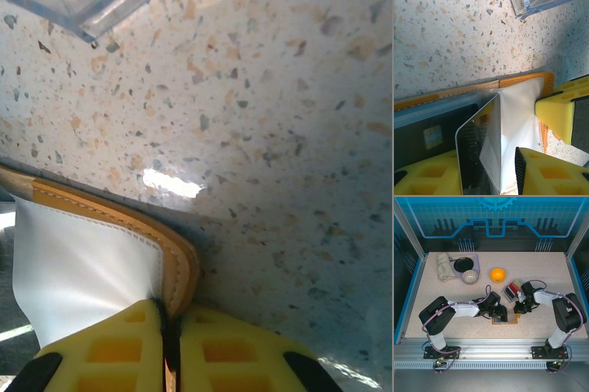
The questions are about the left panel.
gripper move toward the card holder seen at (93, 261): left by 2.3 centimeters, up by 1.4 centimeters, forward by 0.8 centimeters
